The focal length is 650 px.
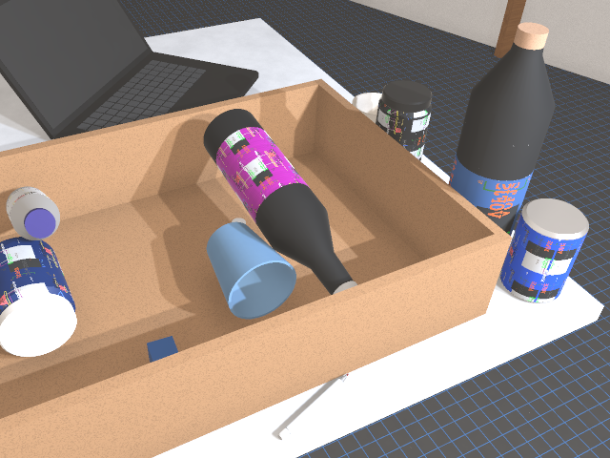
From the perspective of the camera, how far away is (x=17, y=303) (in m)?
0.64

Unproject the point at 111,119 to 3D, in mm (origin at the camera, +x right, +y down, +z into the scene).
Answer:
(-316, -179, 1048)

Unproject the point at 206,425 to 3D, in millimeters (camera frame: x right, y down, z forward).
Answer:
(-96, 190, 625)

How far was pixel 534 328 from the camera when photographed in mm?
770

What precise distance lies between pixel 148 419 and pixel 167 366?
6.3 cm

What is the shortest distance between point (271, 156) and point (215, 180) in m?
0.21

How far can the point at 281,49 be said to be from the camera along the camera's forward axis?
4.311ft

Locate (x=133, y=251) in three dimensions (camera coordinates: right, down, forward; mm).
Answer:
(-220, 29, 825)

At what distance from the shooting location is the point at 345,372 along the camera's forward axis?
700 mm

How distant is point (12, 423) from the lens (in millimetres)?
497

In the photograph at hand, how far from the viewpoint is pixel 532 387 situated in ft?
5.32

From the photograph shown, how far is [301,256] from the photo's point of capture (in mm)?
710

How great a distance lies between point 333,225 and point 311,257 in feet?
0.63

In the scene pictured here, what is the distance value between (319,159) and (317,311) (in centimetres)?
44.3

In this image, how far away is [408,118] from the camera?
0.87 meters

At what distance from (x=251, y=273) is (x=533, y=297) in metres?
0.34

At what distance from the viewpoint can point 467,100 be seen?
2.73 m
